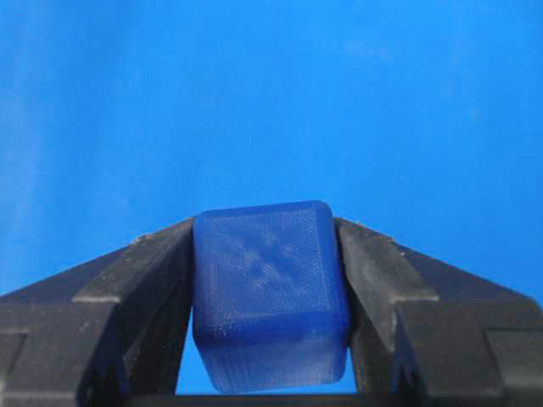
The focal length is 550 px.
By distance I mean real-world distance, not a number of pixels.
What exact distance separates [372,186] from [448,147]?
52 mm

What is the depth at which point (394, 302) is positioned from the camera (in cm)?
9.7

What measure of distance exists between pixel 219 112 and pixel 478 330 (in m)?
0.233

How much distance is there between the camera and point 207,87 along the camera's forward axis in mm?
299

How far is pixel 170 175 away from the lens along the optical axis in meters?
0.281

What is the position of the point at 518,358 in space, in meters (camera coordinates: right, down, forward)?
(0.036, 0.021, 0.079)

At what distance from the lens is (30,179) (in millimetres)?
270

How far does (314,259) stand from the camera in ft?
0.437

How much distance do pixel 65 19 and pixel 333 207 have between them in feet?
0.583

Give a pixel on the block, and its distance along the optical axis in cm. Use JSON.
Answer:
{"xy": [269, 293], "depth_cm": 13.0}

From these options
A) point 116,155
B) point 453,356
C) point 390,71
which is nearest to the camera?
point 453,356

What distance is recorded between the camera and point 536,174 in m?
0.308

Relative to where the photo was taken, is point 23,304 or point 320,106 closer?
point 23,304

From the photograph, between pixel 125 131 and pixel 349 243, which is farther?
pixel 125 131

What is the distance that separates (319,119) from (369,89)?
3.6cm

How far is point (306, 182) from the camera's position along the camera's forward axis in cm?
28.9

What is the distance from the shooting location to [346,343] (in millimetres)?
131

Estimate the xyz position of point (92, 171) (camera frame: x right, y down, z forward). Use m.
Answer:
(-0.088, -0.020, 0.276)
